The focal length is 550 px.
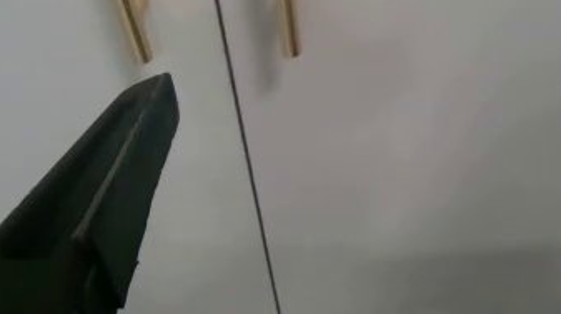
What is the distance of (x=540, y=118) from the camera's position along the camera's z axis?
342mm

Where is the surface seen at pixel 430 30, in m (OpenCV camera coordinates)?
(0.083, -0.070, 0.289)

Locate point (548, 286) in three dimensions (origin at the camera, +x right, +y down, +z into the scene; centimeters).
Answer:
(26.6, 12.9, 51.9)

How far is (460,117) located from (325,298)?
24.8cm

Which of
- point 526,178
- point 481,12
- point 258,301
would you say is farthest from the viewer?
point 258,301

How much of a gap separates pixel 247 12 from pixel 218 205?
0.540 feet

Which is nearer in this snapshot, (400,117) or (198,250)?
(400,117)

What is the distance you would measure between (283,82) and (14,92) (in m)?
0.15

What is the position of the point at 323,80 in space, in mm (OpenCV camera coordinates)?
(26, -45, 314)

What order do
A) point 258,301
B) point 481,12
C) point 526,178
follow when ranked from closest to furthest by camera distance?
point 481,12, point 526,178, point 258,301

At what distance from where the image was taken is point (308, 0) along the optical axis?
27.5 centimetres

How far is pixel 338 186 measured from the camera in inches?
15.27

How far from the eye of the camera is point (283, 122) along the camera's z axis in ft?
1.11

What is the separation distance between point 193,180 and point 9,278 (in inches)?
11.53

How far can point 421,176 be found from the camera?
38.3cm

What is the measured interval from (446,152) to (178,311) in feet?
0.98

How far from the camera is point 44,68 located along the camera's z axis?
0.31m

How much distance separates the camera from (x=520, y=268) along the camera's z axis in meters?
0.49

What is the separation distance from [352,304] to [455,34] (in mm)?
321

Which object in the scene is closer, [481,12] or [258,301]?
[481,12]

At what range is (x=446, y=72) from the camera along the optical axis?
1.021 ft

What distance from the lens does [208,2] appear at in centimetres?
27.7
